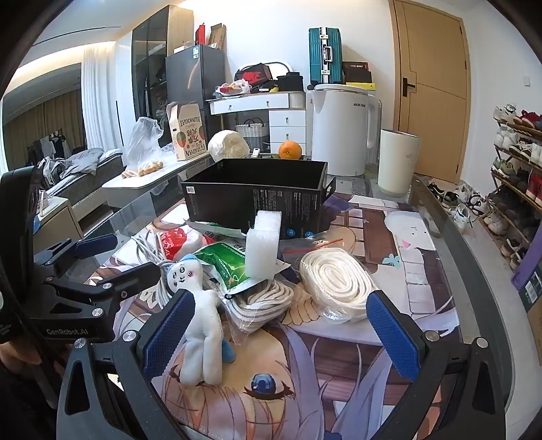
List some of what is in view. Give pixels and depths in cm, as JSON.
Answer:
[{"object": "green packet", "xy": [224, 263], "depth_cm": 17.4}, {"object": "big anime-print mat", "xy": [271, 379], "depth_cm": 12.4}, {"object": "little plush doll", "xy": [199, 314], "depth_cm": 13.2}, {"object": "counter", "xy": [451, 243], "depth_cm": 24.5}]

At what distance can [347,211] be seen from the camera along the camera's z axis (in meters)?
0.32

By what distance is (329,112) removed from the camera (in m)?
0.41

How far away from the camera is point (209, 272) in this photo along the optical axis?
0.18 m

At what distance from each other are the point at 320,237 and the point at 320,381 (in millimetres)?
152

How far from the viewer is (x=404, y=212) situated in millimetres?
319

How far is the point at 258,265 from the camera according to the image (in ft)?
0.50

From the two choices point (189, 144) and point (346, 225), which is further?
point (189, 144)

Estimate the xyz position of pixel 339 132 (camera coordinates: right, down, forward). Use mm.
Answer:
(135, -235, 424)

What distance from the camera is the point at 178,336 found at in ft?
0.27

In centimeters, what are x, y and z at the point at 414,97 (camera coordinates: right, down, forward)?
(138.1, -141.8, 146.7)

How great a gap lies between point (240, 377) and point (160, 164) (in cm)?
117.2

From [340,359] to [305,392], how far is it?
37 mm

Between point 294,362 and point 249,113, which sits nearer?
point 294,362

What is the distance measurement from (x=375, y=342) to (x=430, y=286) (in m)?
0.10

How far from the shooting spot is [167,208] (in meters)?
0.36

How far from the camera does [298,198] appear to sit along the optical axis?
8.55 inches

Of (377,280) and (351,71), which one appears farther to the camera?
(351,71)
